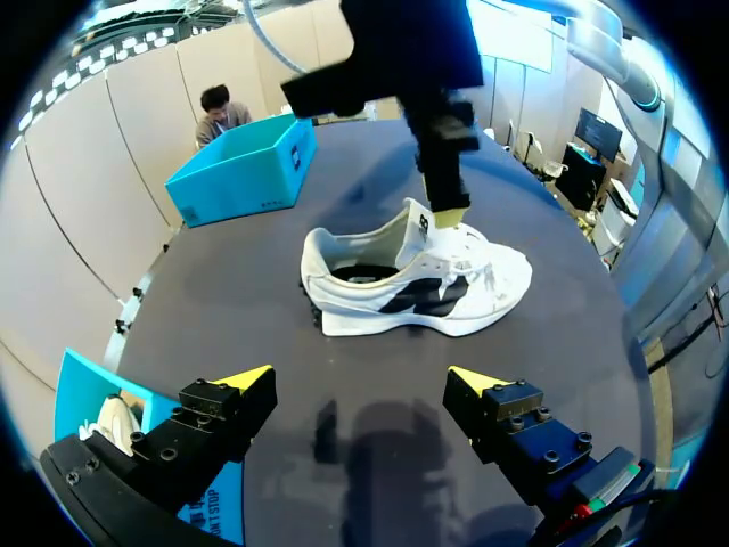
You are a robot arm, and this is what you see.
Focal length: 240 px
* **farther from camera (the spot at pixel (319,284) vs the spot at pixel (242,247)):** spot at pixel (242,247)
* **depth reading for the spot at pixel (292,184) (cm):** 46.1
* **lens-to-spot at pixel (373,381) distance (cm):** 24.8
* **direct distance the spot at pixel (292,184)–the spot at pixel (276,274) (cm):** 21.7
* **distance camera to the spot at pixel (276,274) (cm):** 35.9
* **the spot at pixel (330,384) distance from lens (cm):** 24.8
